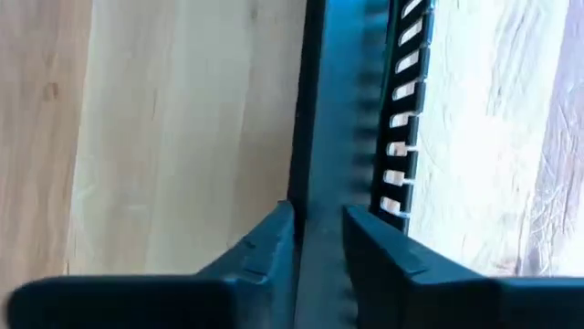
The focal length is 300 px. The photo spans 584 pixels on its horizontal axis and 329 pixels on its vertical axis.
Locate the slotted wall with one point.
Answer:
[401, 137]

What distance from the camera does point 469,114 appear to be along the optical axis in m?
0.171

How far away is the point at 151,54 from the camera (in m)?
0.160

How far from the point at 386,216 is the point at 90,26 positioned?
0.585 feet

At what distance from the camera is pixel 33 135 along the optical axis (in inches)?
6.24

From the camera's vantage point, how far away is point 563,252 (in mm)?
179

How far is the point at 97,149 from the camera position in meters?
0.161

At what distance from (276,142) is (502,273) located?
6.19 inches

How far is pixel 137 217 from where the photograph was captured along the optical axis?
6.45 inches

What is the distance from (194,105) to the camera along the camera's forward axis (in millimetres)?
162

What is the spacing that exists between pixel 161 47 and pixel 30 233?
0.125m

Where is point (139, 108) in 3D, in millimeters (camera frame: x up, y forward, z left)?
(31, 161, 83)

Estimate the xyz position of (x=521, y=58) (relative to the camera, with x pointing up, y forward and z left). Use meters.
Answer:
(0.062, 0.171, -0.134)

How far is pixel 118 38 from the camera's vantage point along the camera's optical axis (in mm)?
158
